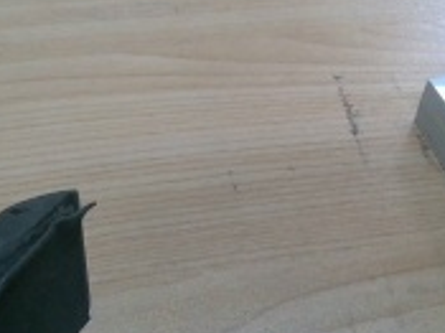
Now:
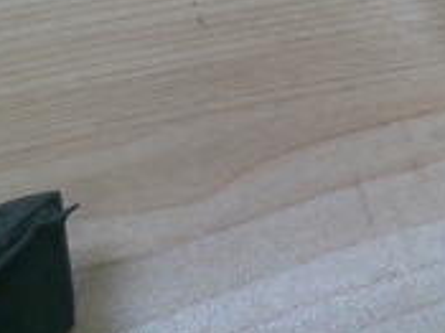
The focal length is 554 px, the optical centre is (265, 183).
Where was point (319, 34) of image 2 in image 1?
[325, 202]
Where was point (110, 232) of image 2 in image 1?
out of view
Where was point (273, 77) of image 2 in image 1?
[289, 235]
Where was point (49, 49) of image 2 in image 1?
[117, 202]
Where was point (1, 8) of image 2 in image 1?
[80, 166]
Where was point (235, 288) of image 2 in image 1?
out of view
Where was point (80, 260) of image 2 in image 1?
out of view
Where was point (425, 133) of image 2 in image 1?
[404, 287]
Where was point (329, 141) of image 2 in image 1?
[331, 289]
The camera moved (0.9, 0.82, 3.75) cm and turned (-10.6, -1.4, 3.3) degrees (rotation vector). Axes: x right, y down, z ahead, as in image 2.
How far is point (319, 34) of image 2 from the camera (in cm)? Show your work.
Match in image 1: (325, 202)
Lens distortion: small
Corrected for the turn = (325, 202) rotated by (10.6, 1.4, -3.3) degrees = (338, 95)
Disparity in y = 95 - 34 = 61 px
Pixels from centre = 95 - 183 = -88 px
Depth = (focal length * move down - pixels from centre * move ahead) / disparity = (554 * 0.82 - (-88) * 3.75) / 61 = (454.28 - (-330)) / 61 = 784.28 / 61 = 12.9 cm
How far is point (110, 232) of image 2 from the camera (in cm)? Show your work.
Match in image 1: out of view, so can't triangulate
Depth: about 10.6 cm
